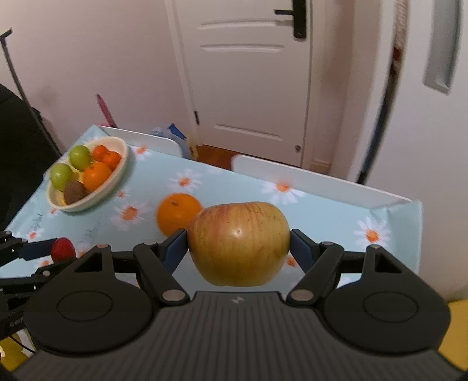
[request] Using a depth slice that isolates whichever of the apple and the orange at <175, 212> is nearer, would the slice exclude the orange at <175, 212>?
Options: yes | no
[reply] yes
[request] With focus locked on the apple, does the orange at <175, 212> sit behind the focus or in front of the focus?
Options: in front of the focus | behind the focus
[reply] behind the focus
